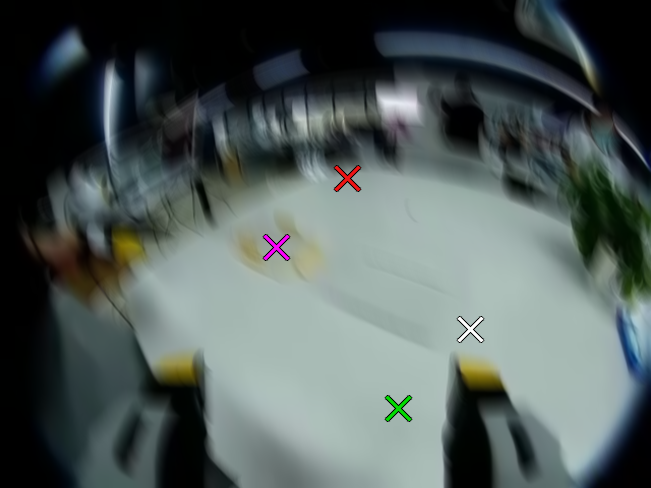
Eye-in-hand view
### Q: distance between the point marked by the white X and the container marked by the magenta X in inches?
Approximately 13.5 inches.

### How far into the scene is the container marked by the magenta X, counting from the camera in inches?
Approximately 15.3 inches.

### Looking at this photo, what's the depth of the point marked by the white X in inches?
Approximately 8.6 inches.

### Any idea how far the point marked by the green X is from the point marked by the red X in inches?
Approximately 32.1 inches.

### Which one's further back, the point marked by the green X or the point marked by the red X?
The point marked by the red X.

